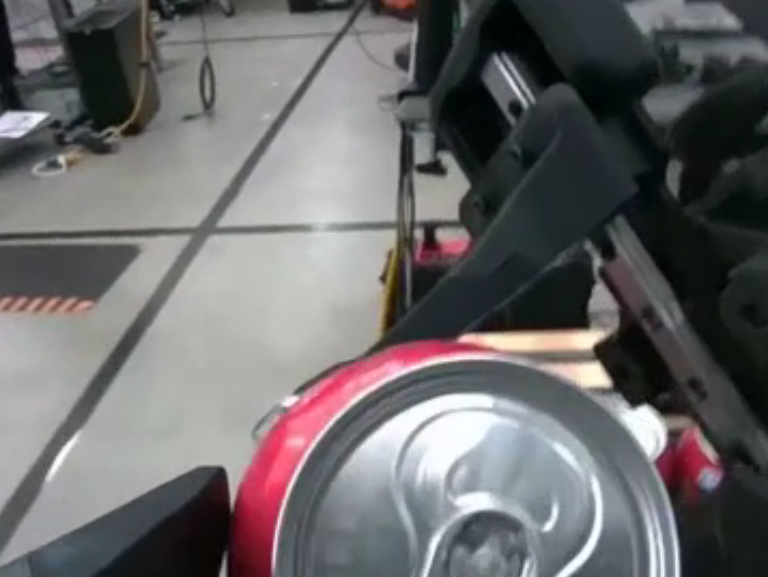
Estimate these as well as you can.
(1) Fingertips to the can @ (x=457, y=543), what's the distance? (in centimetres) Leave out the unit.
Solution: 2.2
